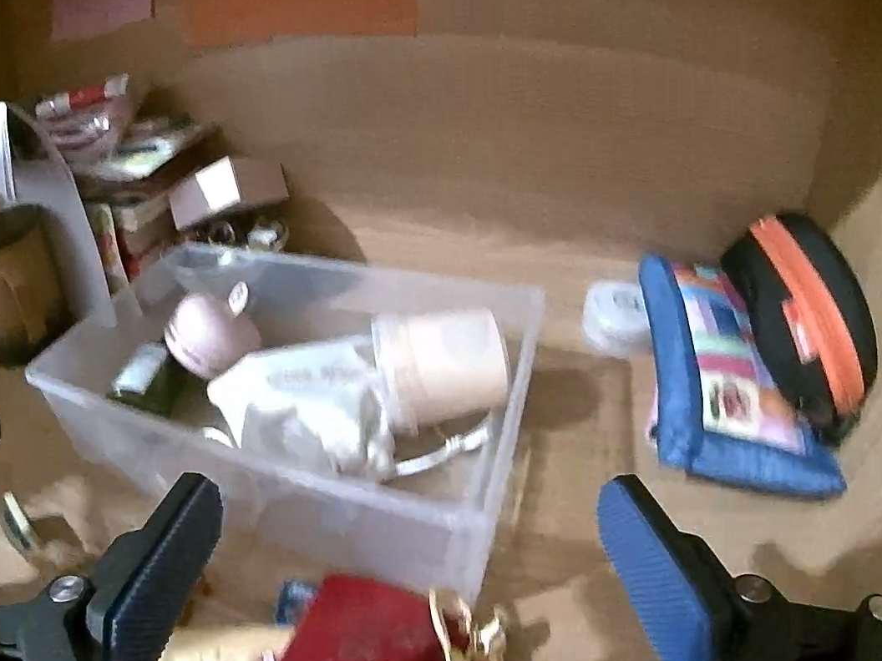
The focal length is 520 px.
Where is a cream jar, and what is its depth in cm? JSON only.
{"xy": [444, 363], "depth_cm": 25.8}
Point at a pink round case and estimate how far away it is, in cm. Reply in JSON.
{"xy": [211, 334], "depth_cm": 29.2}
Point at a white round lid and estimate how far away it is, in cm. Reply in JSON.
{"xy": [615, 305], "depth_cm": 36.5}
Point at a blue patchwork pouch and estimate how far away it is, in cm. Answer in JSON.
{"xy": [724, 383], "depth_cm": 23.9}
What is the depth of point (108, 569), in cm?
7.0
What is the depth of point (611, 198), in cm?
35.4
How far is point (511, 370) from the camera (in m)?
0.278
